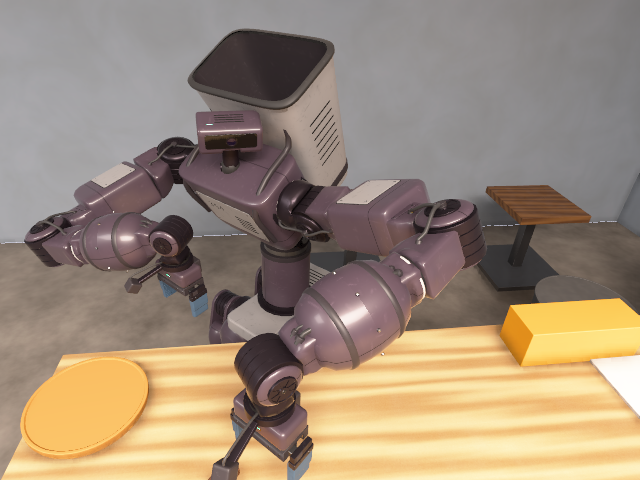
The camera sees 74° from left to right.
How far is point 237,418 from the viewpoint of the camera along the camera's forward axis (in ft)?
1.93

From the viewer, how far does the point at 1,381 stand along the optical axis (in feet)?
6.00

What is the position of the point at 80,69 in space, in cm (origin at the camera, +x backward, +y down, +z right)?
(-226.7, -91.7, -128.8)

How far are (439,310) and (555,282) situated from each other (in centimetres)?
65.7

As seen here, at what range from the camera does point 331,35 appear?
234.4 centimetres

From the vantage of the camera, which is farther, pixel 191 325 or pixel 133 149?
pixel 133 149

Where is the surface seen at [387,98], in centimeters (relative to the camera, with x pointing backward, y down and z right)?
(-257.2, -86.4, 41.2)

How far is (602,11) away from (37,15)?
10.176 feet

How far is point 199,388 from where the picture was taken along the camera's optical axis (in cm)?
79.0

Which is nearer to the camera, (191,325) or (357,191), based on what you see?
(357,191)

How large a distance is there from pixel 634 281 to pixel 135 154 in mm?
3190

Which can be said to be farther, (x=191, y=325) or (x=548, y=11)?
(x=548, y=11)

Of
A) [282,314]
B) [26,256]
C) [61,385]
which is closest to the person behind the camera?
[61,385]

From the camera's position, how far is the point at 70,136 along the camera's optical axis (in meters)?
2.44

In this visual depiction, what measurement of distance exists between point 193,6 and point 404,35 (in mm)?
1156

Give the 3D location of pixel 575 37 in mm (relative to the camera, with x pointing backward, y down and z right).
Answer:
(-2529, -1216, 1534)

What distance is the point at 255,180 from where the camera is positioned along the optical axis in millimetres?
984

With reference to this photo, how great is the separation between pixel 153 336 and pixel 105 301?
1.392ft

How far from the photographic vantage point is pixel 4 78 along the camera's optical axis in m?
2.24

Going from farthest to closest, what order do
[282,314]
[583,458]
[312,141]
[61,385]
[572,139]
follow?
[572,139] → [282,314] → [312,141] → [61,385] → [583,458]

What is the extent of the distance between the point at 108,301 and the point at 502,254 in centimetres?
237.3

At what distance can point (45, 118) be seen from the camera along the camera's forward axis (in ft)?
7.78

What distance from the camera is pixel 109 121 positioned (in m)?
2.43
